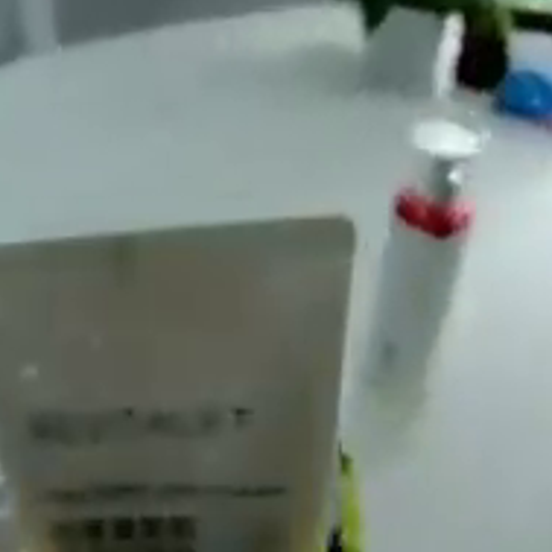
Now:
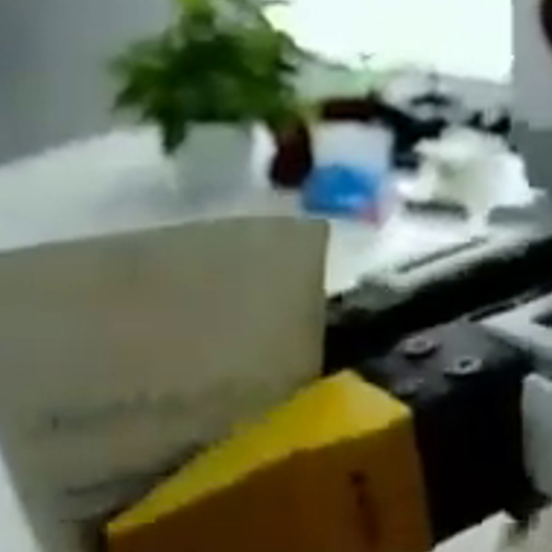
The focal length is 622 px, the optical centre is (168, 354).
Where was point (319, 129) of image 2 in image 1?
[514, 35]
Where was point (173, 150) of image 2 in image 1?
[373, 27]
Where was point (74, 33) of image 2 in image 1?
out of view
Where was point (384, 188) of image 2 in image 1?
out of view
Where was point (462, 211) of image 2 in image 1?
out of view
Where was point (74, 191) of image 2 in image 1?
[256, 53]
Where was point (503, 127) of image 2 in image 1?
out of view
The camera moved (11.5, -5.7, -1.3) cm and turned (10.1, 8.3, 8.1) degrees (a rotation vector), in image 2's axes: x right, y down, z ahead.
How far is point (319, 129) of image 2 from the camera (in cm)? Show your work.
In image 1: (514, 35)
Lens distortion: too large to triangulate
Depth by eye ≈ 92.8 cm
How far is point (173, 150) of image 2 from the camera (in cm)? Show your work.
In image 1: (373, 27)
Lens distortion: too large to triangulate
Depth by eye ≈ 95.9 cm
